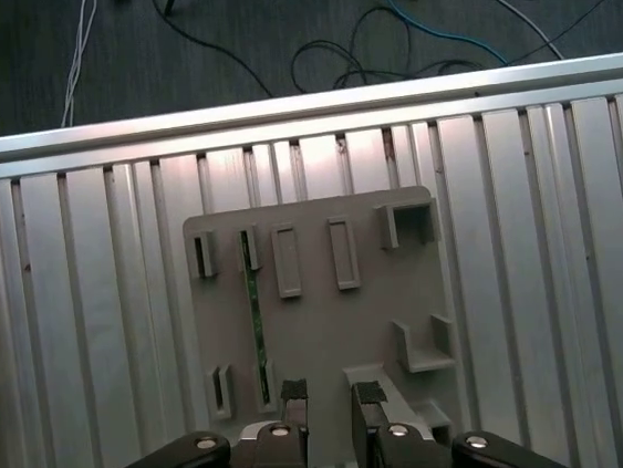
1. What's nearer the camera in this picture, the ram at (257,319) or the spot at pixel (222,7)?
ram at (257,319)
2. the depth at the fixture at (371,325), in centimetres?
36.1
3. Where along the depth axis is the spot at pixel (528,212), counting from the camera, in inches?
14.8
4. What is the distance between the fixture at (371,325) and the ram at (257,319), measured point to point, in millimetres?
93
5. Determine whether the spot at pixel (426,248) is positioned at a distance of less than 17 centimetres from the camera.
No
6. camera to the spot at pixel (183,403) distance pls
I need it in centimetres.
36.2
